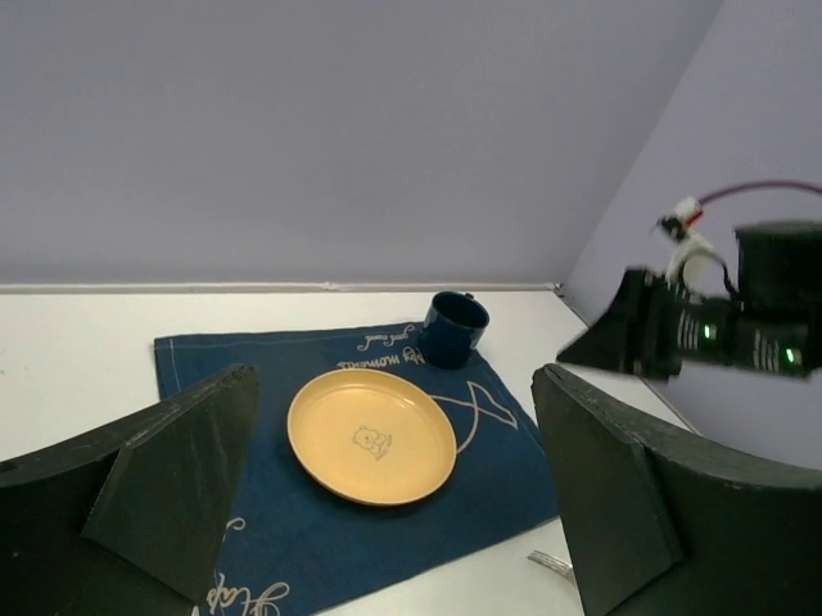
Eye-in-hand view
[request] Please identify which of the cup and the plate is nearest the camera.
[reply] plate
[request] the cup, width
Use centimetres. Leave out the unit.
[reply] 8.2
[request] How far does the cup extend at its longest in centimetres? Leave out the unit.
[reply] 12.1
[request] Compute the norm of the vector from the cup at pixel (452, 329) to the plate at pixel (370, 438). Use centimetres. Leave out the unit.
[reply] 20.2
